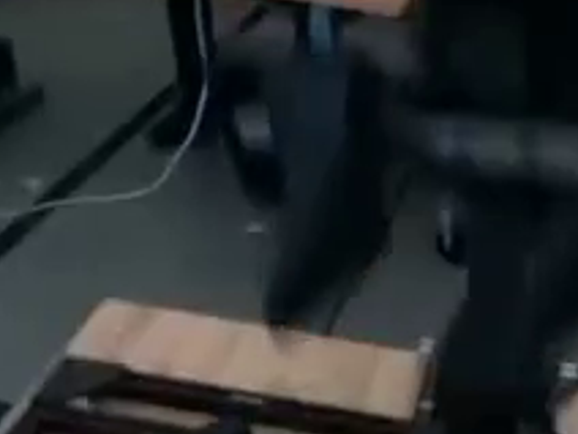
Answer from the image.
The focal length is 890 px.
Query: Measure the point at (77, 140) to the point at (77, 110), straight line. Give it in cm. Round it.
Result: 24
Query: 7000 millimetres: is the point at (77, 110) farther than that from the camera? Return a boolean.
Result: false
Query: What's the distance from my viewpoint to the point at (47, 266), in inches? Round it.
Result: 101
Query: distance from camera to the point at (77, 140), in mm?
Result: 3193
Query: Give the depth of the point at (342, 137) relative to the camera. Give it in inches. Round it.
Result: 9
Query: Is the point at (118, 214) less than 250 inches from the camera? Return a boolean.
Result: true
